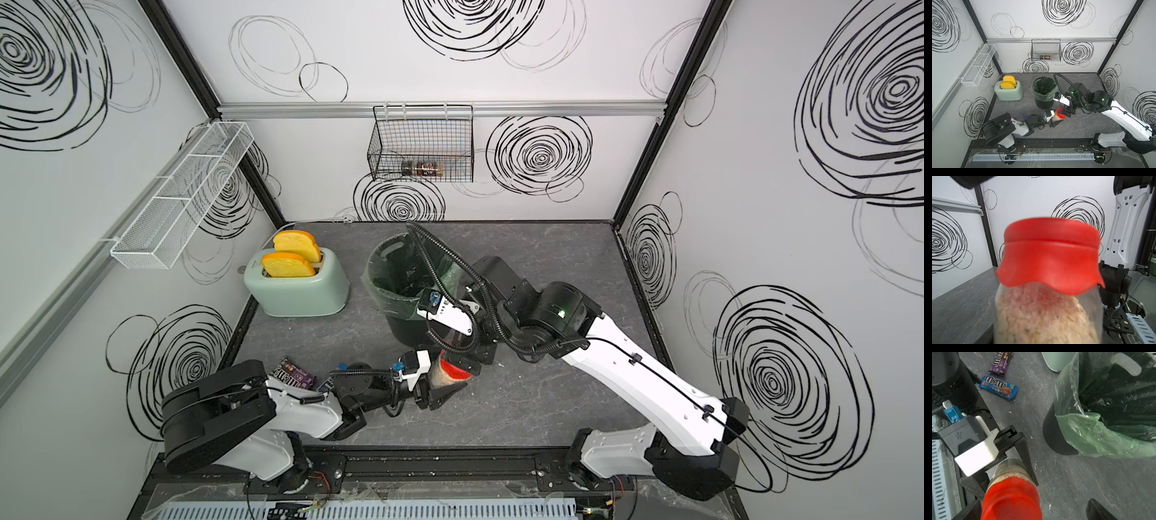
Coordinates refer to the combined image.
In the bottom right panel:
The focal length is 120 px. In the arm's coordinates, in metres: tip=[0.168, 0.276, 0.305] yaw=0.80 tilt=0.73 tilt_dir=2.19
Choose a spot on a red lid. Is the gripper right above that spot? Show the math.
Red lid: pixel (1010, 510)
Where the gripper would land: (1030, 498)
Error right in the picture ≈ -0.019 m
Error up in the picture ≈ -0.010 m
Picture right, in the arm's axes = (cos(yaw), sin(yaw)) = (cos(0.80), sin(0.80)) = (0.697, 0.717)
Picture up, in the arm's axes = (-sin(yaw), cos(yaw)) = (-0.717, 0.697)
Move = error right · picture right + error up · picture up = -0.019 · (0.697, 0.717) + (-0.010) · (-0.717, 0.697) = (-0.006, -0.021) m
Goal = tip + move = (0.168, 0.276) + (-0.006, -0.021) = (0.162, 0.255) m
Distance to move = √((-0.006)² + (-0.021)²) = 0.022 m
Lined up (within 0.02 m)? 0.022 ≥ 0.02, so no
